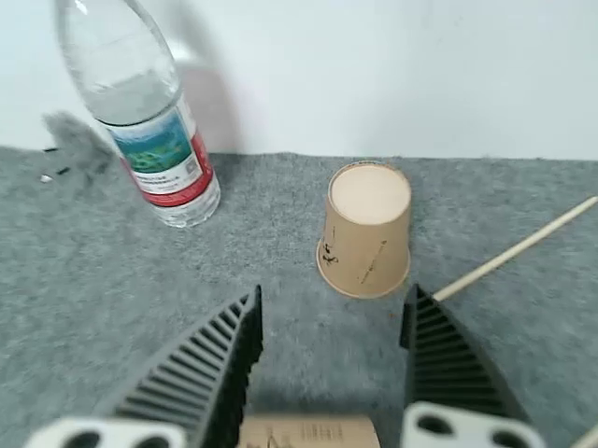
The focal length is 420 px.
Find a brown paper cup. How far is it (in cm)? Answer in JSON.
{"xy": [362, 256], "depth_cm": 28.3}
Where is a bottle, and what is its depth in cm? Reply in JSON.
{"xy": [117, 55], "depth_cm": 25.2}
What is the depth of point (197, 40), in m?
0.327
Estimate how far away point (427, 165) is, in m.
0.391
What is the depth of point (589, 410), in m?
0.268
